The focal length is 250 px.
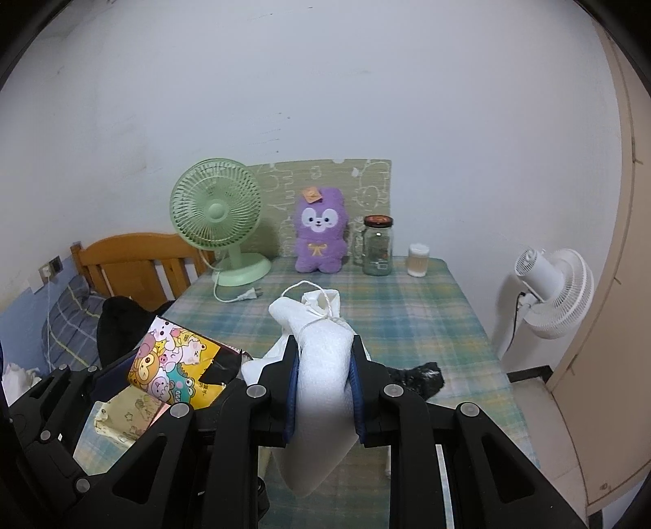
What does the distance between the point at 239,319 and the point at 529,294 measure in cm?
77.1

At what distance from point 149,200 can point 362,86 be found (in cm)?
76.0

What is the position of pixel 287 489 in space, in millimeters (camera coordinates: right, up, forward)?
(-41, -235, 207)

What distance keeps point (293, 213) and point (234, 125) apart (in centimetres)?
31.4

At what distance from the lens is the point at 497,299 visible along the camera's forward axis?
739mm

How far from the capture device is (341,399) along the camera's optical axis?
85 millimetres

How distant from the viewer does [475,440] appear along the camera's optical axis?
50mm

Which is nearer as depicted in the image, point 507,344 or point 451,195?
point 451,195

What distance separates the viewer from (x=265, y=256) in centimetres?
75.8

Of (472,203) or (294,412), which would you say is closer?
(294,412)

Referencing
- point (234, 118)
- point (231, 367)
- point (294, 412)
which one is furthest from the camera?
point (234, 118)

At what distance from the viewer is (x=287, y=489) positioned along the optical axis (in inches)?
8.13

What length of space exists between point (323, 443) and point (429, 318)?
429 mm

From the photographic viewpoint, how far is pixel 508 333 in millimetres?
645

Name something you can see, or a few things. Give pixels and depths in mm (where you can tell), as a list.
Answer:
- white floor fan (553, 293)
- plaid table (427, 309): 484 mm
- white drawstring cloth bag (317, 350): 99 mm

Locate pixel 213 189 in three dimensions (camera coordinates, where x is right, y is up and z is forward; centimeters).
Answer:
(-23.1, 18.9, 46.6)

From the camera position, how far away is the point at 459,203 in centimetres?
61.1

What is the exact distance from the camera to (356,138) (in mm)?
566
